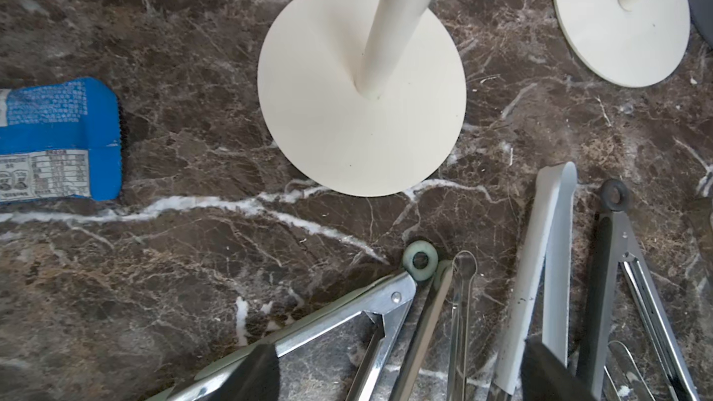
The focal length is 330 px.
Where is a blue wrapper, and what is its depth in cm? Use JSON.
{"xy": [19, 145], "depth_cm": 16.8}
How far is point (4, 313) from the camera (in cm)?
17.1
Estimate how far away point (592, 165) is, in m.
0.26
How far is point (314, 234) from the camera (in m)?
0.21
